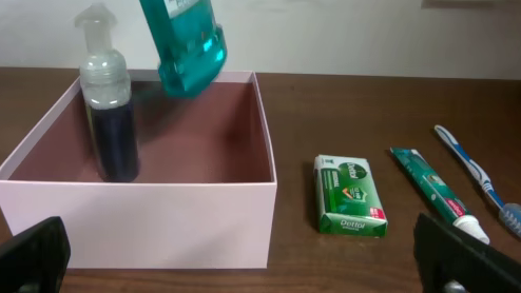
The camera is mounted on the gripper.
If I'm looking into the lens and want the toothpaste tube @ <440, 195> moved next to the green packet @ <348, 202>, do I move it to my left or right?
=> right
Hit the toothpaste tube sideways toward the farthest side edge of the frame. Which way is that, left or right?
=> left
